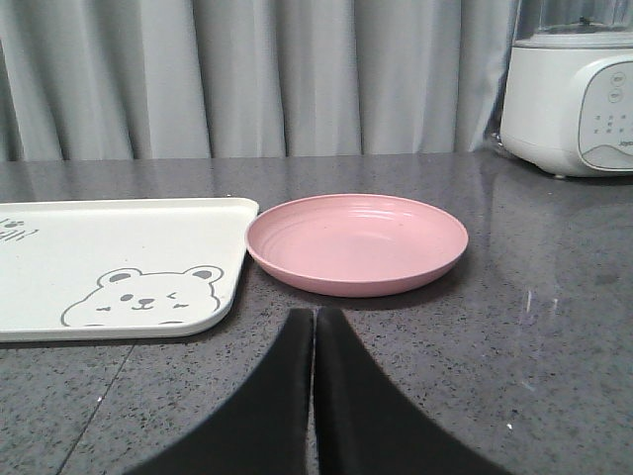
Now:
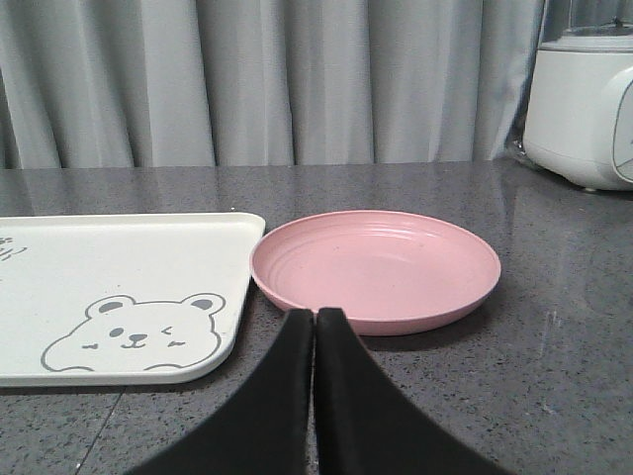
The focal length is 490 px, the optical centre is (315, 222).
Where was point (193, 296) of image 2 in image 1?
[194, 268]
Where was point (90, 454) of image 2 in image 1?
[110, 391]
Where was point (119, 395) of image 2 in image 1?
[131, 346]
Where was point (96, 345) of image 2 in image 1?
[109, 308]
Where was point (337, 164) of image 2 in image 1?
[327, 156]
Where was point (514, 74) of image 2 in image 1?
[492, 71]
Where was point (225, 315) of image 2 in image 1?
[223, 283]
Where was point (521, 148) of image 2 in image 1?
[499, 140]
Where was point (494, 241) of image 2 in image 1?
[467, 221]
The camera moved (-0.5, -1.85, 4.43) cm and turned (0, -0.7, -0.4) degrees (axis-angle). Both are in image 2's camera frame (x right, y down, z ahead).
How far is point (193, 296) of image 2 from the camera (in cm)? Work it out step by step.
Match in image 1: (194, 268)
Lens distortion: small
Without the rotation = (194, 268) rotated by (0, 0.7, 0.4) degrees = (200, 267)
Disparity in y = 267 − 296 = -29 px
Pixels from centre = 267 − 222 = 45 px
Depth = (focal length × move down − pixels from centre × move ahead) / disparity = (490 × (-1.85) − 45 × 4.43) / (-29) = (-906.5 − 199.35) / (-29) = -1105.85 / (-29) = 38.1 cm
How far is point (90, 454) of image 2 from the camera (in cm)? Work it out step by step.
Match in image 1: (110, 391)
Lens distortion: small
Without the rotation = (110, 391) rotated by (0, 0.7, 0.4) degrees = (116, 389)
Disparity in y = 389 − 454 = -65 px
Pixels from centre = 389 − 222 = 167 px
Depth = (focal length × move down − pixels from centre × move ahead) / disparity = (490 × (-1.85) − 167 × 4.43) / (-65) = (-906.5 − 739.81) / (-65) = -1646.31 / (-65) = 25.3 cm
